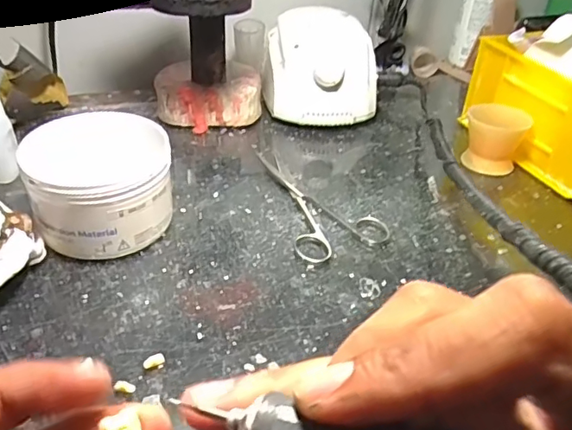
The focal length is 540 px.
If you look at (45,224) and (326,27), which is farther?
(326,27)

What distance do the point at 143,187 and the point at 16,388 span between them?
203mm

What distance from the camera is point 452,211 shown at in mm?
415

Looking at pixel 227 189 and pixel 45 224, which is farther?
pixel 227 189

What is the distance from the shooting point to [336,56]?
0.494 metres

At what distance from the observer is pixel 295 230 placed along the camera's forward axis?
0.389 m

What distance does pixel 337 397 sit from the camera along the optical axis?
0.107 meters

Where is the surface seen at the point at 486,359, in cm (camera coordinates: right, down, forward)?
(3.7, 2.6, 10.0)

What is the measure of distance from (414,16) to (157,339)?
522 millimetres

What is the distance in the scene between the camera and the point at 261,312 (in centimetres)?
32.4

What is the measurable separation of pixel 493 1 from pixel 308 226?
1.303 feet

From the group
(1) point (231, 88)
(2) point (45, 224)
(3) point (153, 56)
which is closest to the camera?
(2) point (45, 224)

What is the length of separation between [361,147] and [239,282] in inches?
8.43

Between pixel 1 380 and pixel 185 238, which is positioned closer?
pixel 1 380

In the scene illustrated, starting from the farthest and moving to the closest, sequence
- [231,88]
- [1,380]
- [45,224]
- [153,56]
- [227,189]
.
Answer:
[153,56]
[231,88]
[227,189]
[45,224]
[1,380]

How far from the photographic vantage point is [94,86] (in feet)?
1.873

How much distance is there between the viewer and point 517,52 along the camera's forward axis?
46.3 centimetres

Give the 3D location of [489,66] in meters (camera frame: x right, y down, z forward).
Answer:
(0.184, -0.135, 0.492)

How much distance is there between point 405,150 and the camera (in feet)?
1.618

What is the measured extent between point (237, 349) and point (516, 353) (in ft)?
0.721

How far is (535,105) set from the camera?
454 mm

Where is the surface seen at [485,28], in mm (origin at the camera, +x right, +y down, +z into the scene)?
(229, -213, 624)
